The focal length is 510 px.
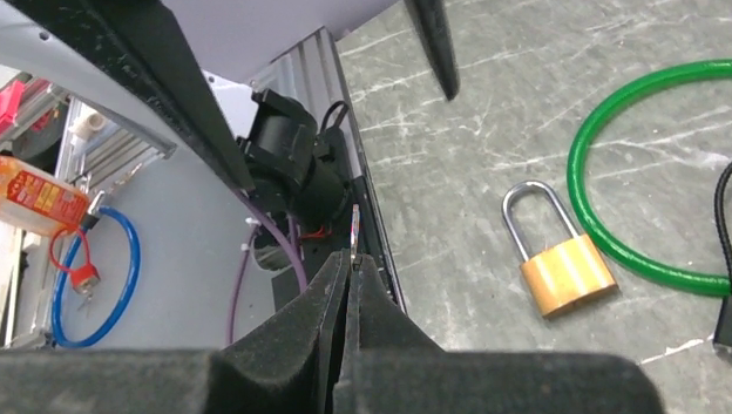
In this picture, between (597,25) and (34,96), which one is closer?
(597,25)

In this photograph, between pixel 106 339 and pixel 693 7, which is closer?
pixel 693 7

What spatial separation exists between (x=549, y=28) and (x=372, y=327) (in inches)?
19.36

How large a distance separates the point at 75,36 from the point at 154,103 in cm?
2.6

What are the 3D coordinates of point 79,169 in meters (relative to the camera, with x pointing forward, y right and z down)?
(0.933, -0.526, -0.069)

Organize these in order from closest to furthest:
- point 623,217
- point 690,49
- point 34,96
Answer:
point 623,217
point 690,49
point 34,96

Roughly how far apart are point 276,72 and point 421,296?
1.403 feet

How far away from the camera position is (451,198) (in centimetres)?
47.1

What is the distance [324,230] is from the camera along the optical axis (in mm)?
520

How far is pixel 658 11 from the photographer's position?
444mm

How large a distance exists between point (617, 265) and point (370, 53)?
396mm

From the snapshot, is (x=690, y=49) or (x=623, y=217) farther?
(x=690, y=49)

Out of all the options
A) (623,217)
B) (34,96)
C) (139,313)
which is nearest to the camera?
(623,217)

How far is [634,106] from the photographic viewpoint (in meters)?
0.42

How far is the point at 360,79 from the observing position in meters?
0.62

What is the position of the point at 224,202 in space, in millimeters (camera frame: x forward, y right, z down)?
(644, -178, -6)

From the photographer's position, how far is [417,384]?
3.2 centimetres

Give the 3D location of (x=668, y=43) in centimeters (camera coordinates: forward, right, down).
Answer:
(42.5, 25.7, -13.9)

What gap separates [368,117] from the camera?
22.87 inches

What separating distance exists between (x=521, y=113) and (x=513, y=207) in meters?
0.10

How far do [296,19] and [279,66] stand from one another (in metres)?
0.07

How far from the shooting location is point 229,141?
0.18m

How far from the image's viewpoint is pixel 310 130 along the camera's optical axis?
0.46 m
